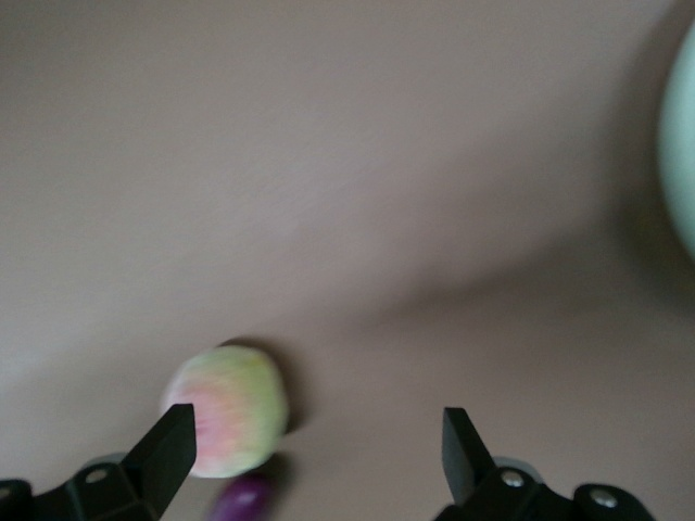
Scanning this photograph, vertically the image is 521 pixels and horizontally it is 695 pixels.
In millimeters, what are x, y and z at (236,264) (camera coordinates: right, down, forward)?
(-78, 1, 289)

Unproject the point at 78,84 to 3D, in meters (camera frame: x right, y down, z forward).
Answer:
(-0.186, -0.122, 0.285)

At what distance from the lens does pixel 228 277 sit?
292 mm

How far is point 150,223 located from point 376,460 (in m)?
0.23

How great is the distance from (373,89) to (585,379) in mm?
220

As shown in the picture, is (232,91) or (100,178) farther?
(100,178)

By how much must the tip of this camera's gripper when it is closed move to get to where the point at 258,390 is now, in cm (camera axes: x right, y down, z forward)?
(-4.5, 1.9, 9.4)

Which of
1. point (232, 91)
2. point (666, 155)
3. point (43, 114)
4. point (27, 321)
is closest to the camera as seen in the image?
point (666, 155)

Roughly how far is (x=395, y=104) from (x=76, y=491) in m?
0.23

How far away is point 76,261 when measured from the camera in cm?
31.2

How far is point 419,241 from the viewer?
26.2cm

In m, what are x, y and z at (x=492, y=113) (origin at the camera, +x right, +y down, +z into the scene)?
(0.082, -0.086, 0.241)

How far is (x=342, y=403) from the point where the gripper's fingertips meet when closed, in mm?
136

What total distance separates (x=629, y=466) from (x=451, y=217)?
194 millimetres

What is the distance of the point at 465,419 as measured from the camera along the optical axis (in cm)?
13.5

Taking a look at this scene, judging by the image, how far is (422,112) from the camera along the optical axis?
248mm

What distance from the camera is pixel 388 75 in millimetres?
247

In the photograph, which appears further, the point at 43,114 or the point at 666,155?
the point at 43,114

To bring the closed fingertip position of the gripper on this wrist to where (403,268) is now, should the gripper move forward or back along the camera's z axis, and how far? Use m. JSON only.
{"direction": "forward", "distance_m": 0.104}

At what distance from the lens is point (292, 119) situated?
0.26 m

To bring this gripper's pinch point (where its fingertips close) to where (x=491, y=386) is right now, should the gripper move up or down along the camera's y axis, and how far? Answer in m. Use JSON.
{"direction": "down", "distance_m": 0.021}

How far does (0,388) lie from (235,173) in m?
0.28

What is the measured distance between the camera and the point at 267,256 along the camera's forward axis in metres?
0.28

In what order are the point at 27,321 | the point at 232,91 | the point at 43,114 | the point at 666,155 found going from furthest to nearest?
1. the point at 27,321
2. the point at 43,114
3. the point at 232,91
4. the point at 666,155

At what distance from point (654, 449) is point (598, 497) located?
8.63 inches

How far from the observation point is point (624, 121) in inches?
8.95
